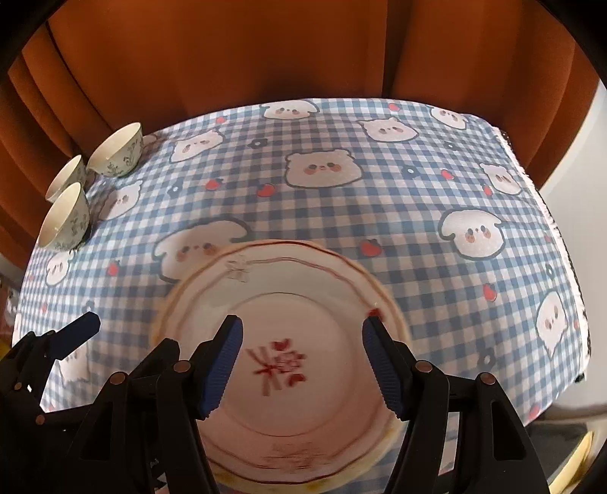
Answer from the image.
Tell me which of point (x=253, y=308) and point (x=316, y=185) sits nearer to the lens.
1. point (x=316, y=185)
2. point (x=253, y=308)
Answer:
2. point (x=253, y=308)
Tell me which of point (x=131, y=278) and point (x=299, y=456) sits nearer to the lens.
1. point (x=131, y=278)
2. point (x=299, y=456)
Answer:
2. point (x=299, y=456)
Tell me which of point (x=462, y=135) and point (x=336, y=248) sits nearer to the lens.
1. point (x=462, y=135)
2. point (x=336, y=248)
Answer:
2. point (x=336, y=248)
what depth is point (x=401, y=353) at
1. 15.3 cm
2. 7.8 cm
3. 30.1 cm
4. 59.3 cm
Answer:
2. 7.8 cm
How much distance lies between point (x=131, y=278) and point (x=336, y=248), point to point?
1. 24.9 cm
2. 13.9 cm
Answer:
1. 24.9 cm
